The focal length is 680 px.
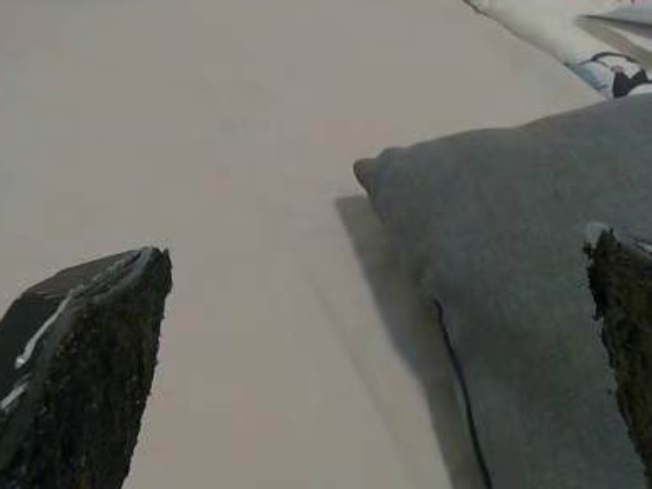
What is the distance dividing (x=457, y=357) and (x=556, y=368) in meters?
0.056

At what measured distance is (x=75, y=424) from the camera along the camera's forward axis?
73 millimetres

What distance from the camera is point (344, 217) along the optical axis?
1.417 ft

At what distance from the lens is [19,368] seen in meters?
0.068

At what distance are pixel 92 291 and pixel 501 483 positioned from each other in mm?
239

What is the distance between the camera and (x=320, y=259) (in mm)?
398

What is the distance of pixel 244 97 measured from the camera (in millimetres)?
552

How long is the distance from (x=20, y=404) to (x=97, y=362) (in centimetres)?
1.5

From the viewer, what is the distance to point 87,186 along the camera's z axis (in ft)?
1.438

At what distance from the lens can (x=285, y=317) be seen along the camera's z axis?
359 mm

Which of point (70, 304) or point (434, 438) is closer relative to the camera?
point (70, 304)

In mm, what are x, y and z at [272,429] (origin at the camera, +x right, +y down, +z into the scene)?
(-24, 81, 306)

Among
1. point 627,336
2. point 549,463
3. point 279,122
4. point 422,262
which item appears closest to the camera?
point 627,336

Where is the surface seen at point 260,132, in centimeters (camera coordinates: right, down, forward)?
(-4.9, -8.5, 51.0)

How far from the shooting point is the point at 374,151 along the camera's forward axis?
50.3cm

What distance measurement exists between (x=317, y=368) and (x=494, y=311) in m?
0.090

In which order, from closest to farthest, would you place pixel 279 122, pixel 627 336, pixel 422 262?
pixel 627 336 → pixel 422 262 → pixel 279 122

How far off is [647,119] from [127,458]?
0.331m

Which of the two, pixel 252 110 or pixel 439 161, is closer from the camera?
pixel 439 161

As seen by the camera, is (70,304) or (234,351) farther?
(234,351)

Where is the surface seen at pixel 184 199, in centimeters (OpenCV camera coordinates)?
(-9.1, -2.9, 43.5)

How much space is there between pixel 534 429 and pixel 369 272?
0.142 meters

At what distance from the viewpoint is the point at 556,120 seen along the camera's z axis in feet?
1.213
